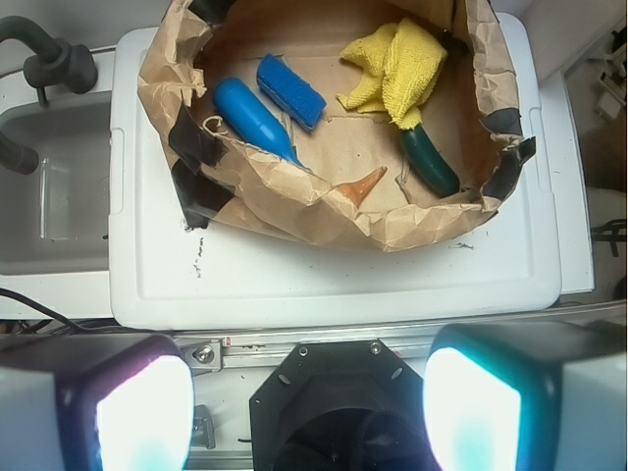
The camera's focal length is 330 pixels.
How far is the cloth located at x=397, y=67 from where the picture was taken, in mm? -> Estimated at 258 millimeters.
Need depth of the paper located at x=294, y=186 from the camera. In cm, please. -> The camera is 18.5 centimeters from the paper located at x=294, y=186.
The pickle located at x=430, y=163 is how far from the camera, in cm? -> Approximately 27.8 centimeters.
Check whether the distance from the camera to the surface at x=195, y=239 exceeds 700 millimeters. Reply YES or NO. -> NO.
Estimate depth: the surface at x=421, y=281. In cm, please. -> 29.6 centimeters, roughly.
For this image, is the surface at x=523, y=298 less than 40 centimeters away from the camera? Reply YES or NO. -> YES.
